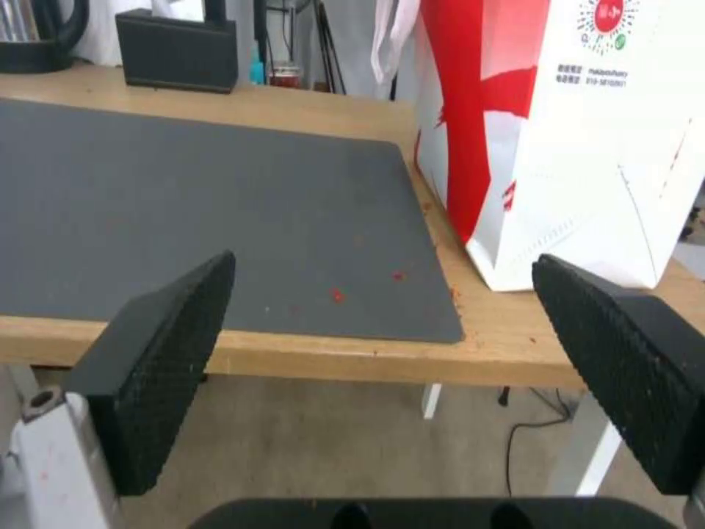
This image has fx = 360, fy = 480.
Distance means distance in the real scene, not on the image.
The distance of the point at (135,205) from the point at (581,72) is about 43.5 cm.
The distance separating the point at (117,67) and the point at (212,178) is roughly 53.6 cm.
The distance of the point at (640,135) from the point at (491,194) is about 12.3 cm.
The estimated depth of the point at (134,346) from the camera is 7.6 cm.
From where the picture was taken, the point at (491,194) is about 33.0 cm away.
